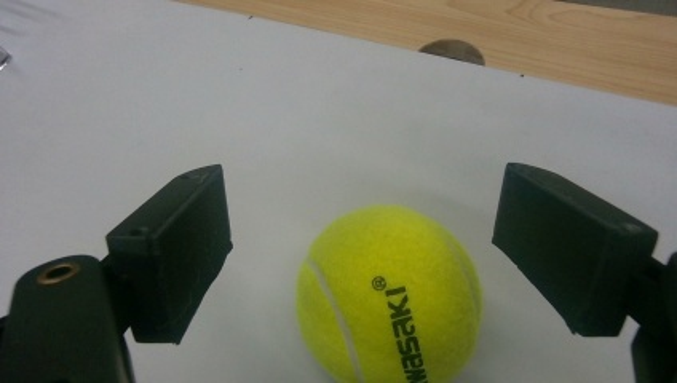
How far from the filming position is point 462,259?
0.371 ft

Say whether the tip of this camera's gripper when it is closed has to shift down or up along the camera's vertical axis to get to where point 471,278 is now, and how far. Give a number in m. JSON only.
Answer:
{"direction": "down", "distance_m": 0.022}

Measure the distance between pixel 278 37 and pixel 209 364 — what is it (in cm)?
21.8

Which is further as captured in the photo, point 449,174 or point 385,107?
point 385,107

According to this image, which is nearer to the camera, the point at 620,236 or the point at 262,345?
the point at 620,236

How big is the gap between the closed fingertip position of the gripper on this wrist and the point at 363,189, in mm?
78

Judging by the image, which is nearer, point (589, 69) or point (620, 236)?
point (620, 236)

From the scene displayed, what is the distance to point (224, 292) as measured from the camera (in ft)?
0.576

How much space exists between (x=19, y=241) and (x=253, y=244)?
0.150 meters

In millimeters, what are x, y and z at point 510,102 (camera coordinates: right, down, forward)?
(100, -51, 201)

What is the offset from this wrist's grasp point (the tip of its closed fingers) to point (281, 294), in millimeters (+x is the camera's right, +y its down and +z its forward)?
(-36, 44, 58)

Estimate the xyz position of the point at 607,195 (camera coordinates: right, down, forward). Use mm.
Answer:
(131, 2, 168)

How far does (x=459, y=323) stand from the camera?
4.05 inches

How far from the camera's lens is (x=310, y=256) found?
0.120m

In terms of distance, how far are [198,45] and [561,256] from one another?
0.912 feet

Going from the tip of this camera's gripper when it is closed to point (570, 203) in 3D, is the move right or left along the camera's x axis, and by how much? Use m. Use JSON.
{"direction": "right", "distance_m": 0.041}

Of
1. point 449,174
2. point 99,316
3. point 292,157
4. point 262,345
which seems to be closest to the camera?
point 99,316

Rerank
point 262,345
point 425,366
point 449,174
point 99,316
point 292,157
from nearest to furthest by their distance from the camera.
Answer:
point 99,316 < point 425,366 < point 262,345 < point 449,174 < point 292,157

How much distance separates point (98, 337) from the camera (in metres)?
0.052

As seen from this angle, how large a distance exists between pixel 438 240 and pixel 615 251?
5.1 cm

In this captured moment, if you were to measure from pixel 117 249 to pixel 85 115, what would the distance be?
0.800 feet

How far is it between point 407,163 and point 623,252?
0.431ft

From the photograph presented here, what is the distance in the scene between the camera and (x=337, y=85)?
22.7 centimetres

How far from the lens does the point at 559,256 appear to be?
0.078m

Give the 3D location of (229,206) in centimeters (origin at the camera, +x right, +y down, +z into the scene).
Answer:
(-6.2, 0.9, 19.9)

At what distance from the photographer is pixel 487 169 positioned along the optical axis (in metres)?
0.184

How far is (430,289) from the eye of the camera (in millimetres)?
101
